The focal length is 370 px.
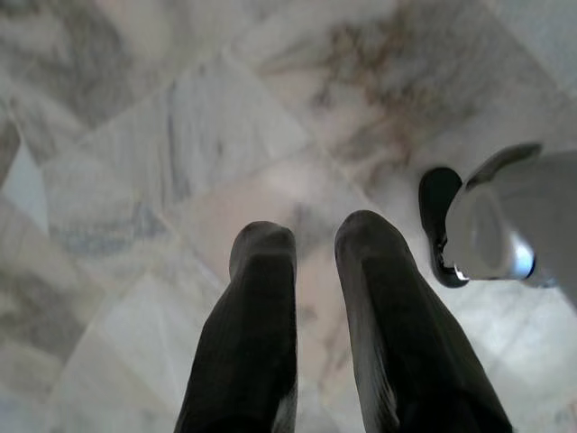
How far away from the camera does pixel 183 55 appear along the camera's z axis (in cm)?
65.5

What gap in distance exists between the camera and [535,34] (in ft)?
1.742

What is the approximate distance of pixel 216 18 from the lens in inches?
24.74

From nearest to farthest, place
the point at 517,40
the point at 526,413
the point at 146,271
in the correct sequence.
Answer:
the point at 517,40, the point at 526,413, the point at 146,271

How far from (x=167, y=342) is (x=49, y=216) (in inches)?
15.16

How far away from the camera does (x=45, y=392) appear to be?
2.958 ft

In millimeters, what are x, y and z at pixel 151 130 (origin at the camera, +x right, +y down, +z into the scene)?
(-267, -163, 697)

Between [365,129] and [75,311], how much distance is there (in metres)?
0.753

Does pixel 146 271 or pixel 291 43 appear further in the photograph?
pixel 146 271

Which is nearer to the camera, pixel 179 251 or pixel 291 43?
pixel 291 43

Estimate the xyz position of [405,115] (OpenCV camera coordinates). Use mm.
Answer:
(178, -160, 585)

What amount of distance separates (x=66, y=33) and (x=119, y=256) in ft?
1.472

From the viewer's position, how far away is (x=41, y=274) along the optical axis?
0.848 metres

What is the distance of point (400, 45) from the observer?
0.569m

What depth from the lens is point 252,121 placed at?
64.5cm

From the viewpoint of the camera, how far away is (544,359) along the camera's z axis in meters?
0.605

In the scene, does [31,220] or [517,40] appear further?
[31,220]

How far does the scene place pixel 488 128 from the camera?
56.4cm

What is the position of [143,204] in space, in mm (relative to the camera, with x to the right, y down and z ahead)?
(-296, -23, 730)

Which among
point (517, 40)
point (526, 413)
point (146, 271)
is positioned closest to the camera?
point (517, 40)

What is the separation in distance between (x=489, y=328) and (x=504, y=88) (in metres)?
0.384

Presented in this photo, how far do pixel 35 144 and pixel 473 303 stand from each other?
92.3cm

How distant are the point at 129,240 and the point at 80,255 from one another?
0.471 feet
